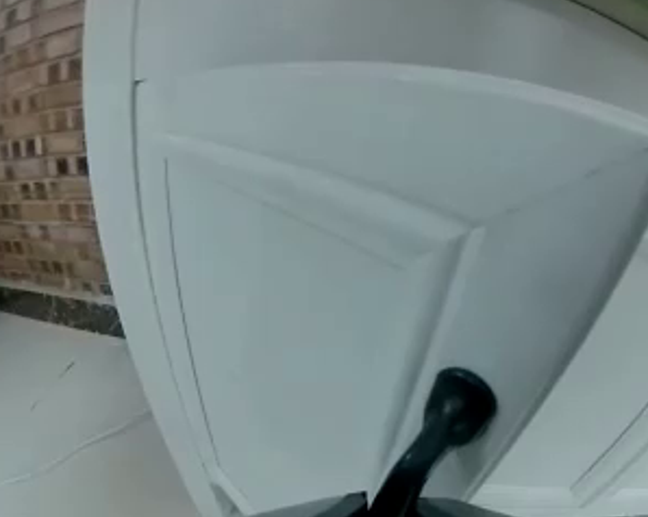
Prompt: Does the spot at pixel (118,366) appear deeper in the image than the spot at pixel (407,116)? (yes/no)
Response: Yes.

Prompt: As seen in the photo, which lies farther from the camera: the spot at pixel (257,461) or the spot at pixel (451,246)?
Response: My answer is the spot at pixel (257,461).

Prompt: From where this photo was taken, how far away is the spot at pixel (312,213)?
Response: It's 238 millimeters away.

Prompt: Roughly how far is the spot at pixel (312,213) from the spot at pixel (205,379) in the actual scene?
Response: I get 214 millimeters.

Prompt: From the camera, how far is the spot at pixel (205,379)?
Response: Somewhere near 328 millimeters.

